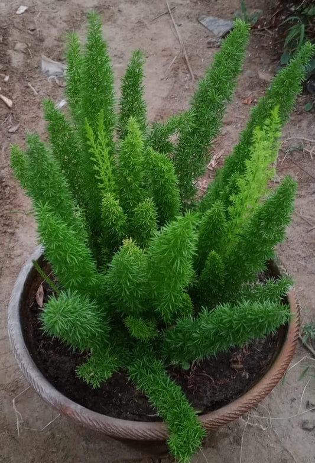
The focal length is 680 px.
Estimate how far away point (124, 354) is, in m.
0.80
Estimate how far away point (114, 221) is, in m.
0.79
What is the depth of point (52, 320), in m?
0.69
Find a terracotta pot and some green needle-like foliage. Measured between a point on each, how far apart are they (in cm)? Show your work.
Terracotta pot: pixel (126, 425), depth ≈ 79.3 cm
Green needle-like foliage: pixel (208, 111), depth ≈ 83.3 cm
Difference in the image plane ≈ 38.5 cm
Depth difference = 83.3 - 79.3 = 4.0 cm
Total distance = sqrt(difference in the image plane^2 + depth difference^2) = sqrt(38.5^2 + 4.0^2) = 38.7 cm
